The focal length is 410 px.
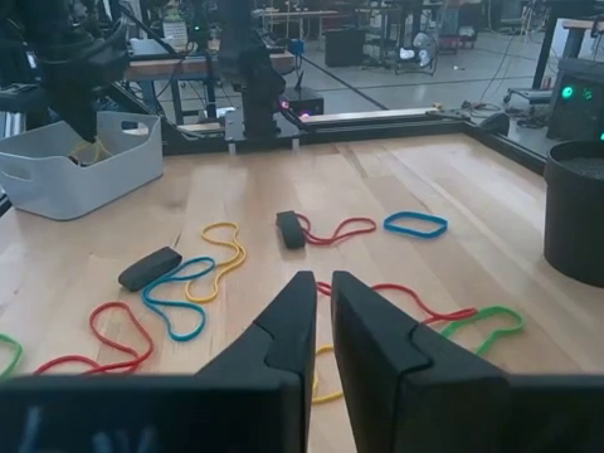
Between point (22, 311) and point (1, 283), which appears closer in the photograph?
point (22, 311)

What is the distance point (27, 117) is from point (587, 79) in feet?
11.786

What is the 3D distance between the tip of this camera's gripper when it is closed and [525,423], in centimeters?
7.4

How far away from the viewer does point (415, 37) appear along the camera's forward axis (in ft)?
14.089

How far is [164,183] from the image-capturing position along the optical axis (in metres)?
0.576

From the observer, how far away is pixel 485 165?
0.608 meters

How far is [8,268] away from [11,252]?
0.110 ft

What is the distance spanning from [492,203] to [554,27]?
4141 millimetres

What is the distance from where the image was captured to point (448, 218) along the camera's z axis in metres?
0.469

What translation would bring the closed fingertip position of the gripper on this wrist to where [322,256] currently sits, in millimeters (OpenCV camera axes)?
(13, 11, 295)

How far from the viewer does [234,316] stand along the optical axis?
32.8cm

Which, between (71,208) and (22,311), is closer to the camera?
(22,311)

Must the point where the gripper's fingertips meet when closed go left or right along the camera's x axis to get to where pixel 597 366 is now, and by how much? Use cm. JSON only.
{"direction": "right", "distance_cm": 19.1}

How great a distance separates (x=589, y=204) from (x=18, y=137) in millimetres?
627

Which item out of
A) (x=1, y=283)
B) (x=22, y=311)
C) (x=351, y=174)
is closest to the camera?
(x=22, y=311)

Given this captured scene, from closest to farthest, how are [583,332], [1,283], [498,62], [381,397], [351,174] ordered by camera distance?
[381,397], [583,332], [1,283], [351,174], [498,62]

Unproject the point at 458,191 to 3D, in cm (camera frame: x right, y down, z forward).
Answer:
(20.0, -4.4, 53.0)

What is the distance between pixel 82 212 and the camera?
483 millimetres

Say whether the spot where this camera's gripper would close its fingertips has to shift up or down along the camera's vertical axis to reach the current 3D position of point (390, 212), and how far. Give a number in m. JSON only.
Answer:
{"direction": "up", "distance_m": 0.035}

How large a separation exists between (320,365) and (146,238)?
25.4 centimetres

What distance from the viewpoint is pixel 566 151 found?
383 millimetres

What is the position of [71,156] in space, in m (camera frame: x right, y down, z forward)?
(-0.331, -0.100, 0.571)

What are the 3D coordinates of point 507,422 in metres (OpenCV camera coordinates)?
(0.019, 0.018, 0.039)

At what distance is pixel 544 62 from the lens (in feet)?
12.363

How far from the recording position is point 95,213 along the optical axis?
1.623 feet

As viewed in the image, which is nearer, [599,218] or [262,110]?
[599,218]

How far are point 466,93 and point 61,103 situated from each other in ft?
13.246
